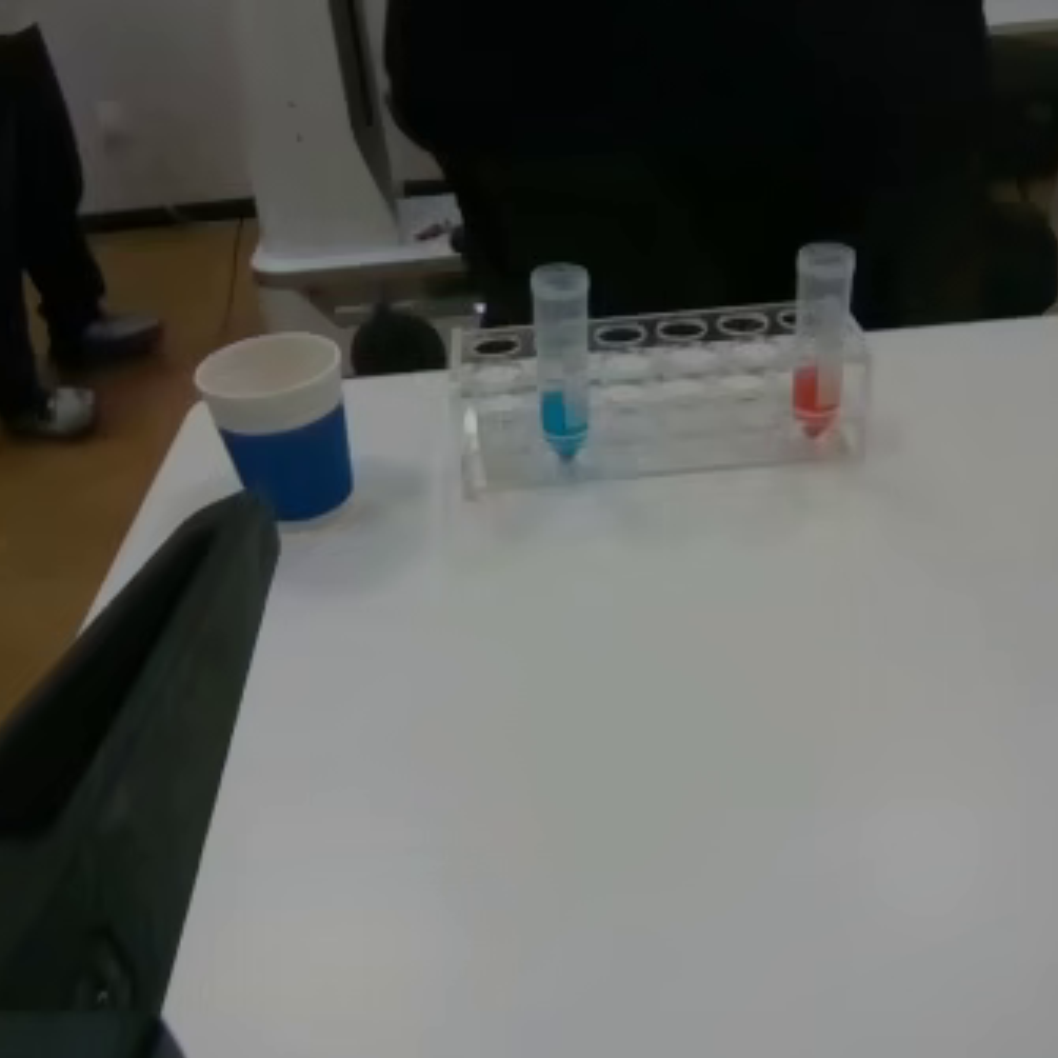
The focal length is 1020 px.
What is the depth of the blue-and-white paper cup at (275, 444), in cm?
58.1
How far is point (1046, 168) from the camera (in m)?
3.196
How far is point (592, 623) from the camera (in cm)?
50.4
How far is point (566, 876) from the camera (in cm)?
38.6
